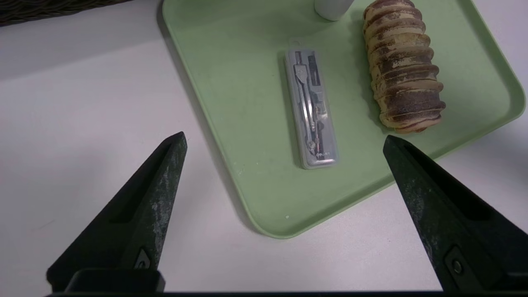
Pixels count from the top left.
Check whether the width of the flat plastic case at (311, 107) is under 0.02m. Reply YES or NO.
NO
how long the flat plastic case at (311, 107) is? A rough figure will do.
0.12m
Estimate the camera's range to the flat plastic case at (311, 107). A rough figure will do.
0.26m
